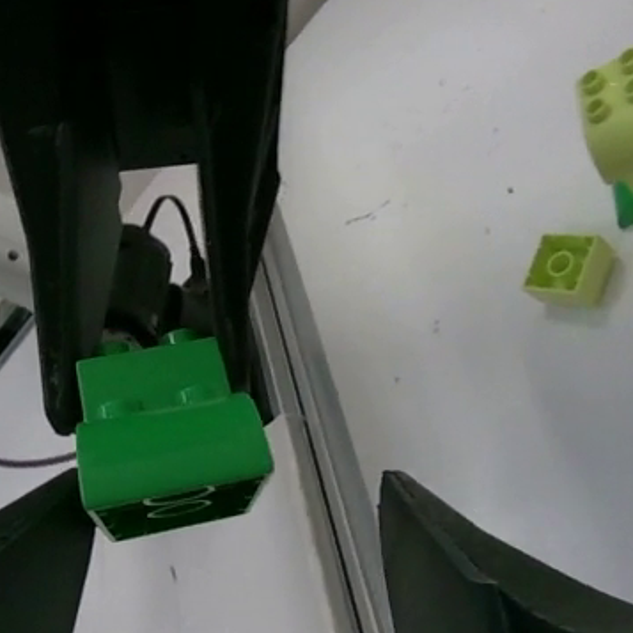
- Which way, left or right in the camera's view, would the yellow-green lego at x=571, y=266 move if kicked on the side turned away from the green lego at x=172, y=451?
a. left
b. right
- a
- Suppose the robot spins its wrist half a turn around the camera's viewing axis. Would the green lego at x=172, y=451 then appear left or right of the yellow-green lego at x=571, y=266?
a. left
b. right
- b
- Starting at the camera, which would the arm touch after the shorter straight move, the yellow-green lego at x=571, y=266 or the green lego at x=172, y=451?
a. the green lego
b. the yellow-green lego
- a
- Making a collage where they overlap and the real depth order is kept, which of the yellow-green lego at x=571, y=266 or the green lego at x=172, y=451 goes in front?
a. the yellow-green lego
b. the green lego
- b
